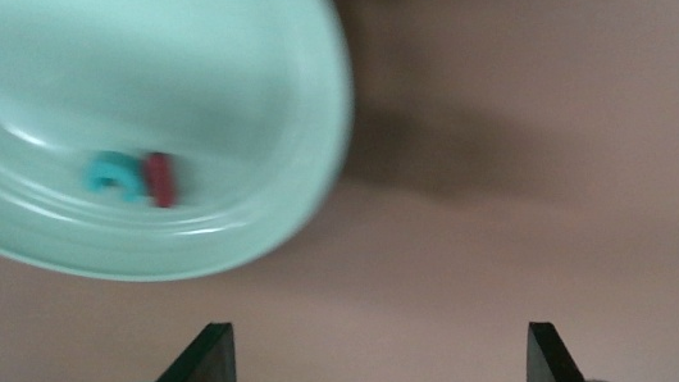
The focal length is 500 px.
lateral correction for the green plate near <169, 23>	left
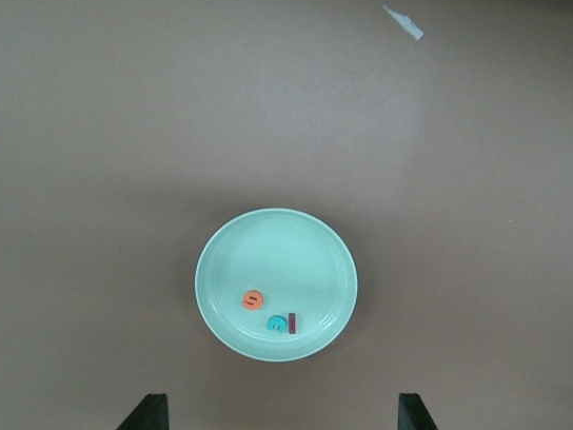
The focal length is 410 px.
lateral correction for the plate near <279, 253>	left
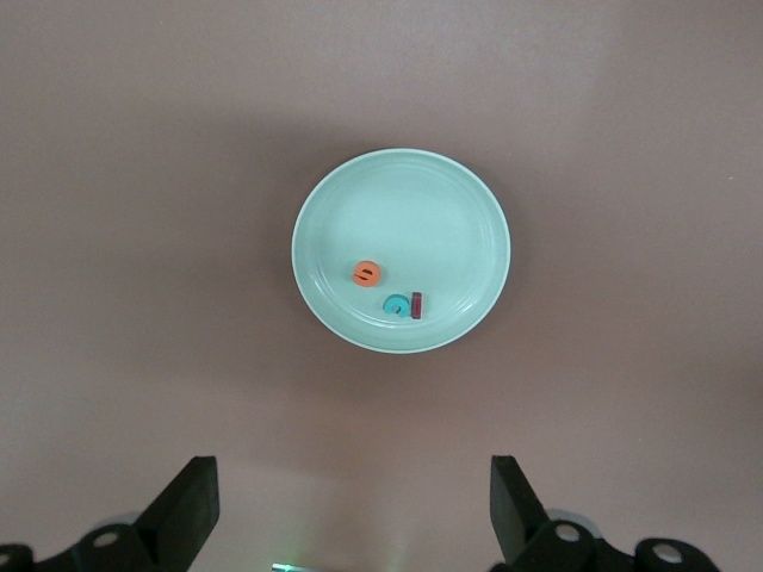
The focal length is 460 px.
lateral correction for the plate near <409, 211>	right
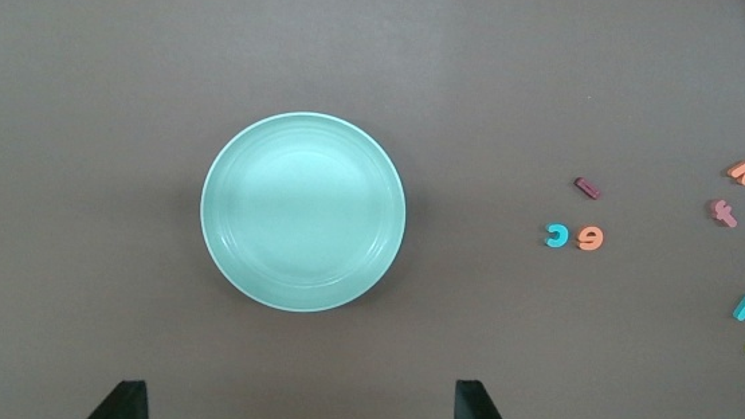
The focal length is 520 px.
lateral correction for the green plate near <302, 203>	left
